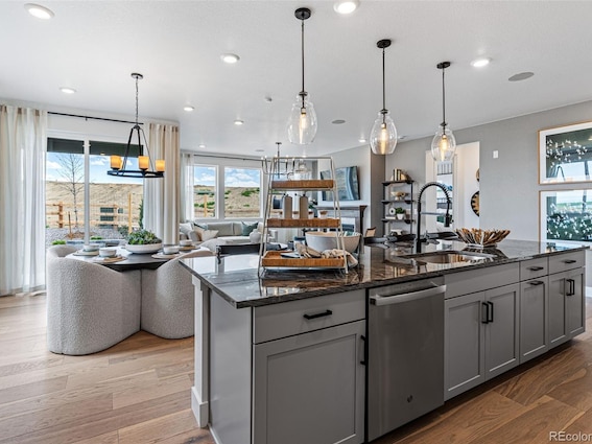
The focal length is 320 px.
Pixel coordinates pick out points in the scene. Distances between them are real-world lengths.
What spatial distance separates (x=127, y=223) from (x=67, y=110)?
74.2 inches

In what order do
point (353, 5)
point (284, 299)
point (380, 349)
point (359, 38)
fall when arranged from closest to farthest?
point (284, 299) → point (380, 349) → point (353, 5) → point (359, 38)

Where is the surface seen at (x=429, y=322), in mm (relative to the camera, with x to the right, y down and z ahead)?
(692, 521, 1711)

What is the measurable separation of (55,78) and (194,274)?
11.5 ft

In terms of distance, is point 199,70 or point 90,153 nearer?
point 199,70

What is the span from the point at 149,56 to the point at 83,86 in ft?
4.48

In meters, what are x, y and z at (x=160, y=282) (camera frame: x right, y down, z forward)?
(-1.25, 0.56, 2.92)

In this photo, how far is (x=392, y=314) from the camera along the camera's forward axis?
1556 millimetres

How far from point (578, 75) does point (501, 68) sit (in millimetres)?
1014

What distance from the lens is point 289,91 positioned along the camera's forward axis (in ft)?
13.4

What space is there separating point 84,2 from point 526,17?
10.7 feet

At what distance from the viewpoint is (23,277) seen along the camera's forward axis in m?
4.28

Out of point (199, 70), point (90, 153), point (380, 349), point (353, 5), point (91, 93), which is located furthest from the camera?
point (90, 153)

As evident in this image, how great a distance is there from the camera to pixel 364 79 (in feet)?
12.2

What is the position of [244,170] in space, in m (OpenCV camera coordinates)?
(-1.47, -1.46, 9.18)

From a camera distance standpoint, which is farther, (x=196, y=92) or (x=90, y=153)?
(x=90, y=153)

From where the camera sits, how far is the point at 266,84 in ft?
12.5

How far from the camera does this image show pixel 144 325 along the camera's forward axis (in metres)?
3.10

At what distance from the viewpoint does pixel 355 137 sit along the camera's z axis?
22.3ft

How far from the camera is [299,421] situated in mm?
1330

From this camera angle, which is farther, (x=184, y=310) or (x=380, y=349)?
(x=184, y=310)

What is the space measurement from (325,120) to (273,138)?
5.39 ft

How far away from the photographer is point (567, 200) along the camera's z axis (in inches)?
185
